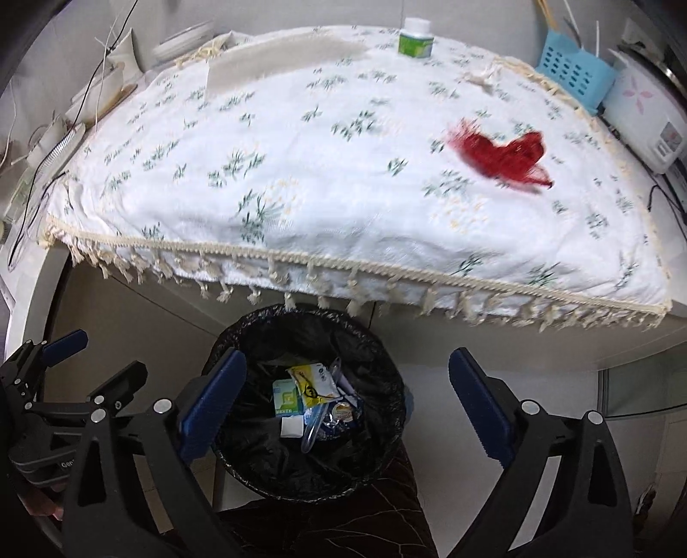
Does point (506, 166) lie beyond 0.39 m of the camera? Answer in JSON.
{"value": false}
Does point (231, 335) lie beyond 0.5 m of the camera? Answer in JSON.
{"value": false}
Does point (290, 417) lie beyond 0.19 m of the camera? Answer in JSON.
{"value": true}
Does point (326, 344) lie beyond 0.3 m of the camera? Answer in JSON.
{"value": true}
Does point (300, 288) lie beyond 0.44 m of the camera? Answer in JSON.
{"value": false}
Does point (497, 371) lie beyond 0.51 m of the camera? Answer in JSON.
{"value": true}
